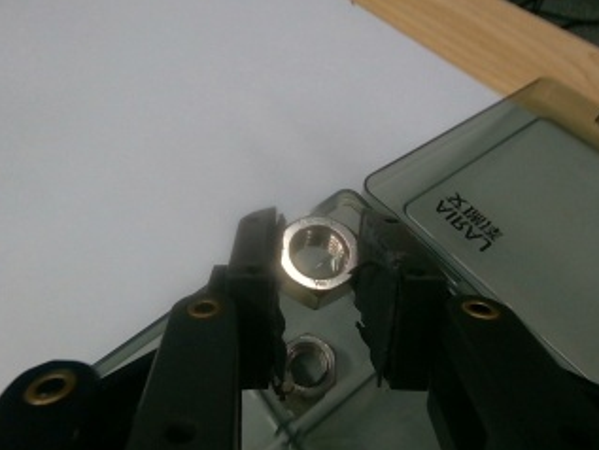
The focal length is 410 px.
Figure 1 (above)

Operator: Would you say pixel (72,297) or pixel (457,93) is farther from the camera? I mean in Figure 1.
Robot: pixel (457,93)
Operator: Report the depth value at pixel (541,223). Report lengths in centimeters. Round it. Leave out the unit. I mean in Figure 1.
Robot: 18
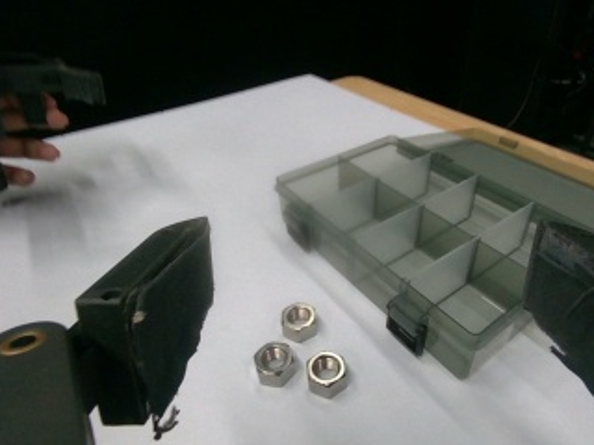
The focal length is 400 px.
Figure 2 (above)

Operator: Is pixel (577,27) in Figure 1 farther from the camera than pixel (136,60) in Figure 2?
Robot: Yes
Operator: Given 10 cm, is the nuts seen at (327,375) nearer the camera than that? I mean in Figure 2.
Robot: No
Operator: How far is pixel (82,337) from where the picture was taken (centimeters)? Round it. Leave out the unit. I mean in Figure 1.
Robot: 16
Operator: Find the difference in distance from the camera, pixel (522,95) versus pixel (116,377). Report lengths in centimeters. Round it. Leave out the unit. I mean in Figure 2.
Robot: 132
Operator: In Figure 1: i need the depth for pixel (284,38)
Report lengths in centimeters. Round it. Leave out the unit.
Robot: 25
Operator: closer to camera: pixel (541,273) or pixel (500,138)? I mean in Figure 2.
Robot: pixel (541,273)
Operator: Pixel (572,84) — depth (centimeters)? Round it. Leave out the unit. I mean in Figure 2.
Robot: 157
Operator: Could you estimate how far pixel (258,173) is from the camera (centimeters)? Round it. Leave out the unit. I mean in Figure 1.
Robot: 20
